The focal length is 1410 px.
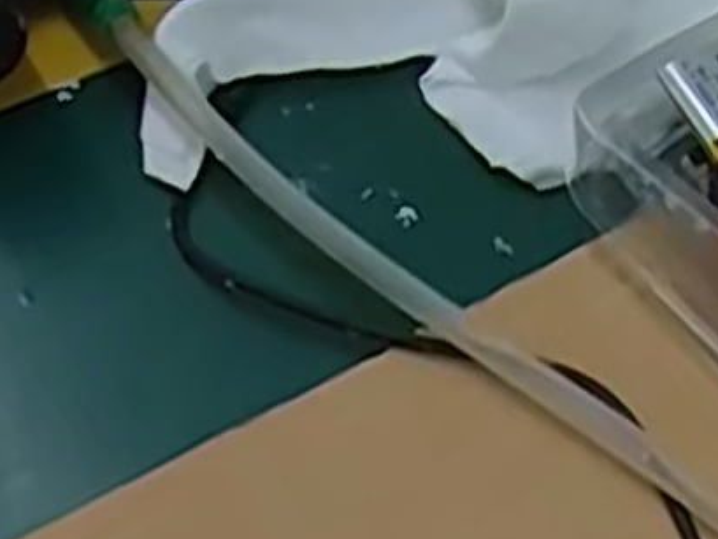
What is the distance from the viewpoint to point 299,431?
0.893ft

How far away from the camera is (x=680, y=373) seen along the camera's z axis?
269mm

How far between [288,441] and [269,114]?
0.312ft

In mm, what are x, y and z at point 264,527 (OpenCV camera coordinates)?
(-18, 50, 277)

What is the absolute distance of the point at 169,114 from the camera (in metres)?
0.324

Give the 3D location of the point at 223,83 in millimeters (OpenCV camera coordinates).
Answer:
(-32, -44, 335)

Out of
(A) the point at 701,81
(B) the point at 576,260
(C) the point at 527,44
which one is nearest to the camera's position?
(A) the point at 701,81

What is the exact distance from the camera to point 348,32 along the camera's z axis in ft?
1.150

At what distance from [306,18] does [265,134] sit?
0.033 m

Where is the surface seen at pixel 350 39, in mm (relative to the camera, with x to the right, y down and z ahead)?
(-2, -57, 350)

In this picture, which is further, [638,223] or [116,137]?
[116,137]

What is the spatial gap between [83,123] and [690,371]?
0.531ft

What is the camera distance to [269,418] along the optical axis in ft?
0.882

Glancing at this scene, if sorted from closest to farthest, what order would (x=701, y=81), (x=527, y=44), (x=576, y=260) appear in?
(x=701, y=81)
(x=576, y=260)
(x=527, y=44)

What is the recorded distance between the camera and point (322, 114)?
0.334 metres

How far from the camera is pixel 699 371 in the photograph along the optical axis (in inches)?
10.56

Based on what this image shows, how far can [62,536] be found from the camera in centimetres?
25.6

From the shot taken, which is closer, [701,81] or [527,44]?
[701,81]

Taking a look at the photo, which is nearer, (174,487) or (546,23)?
(174,487)

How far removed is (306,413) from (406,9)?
128 millimetres

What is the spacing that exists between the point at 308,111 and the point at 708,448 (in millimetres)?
129

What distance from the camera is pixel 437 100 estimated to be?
331 mm
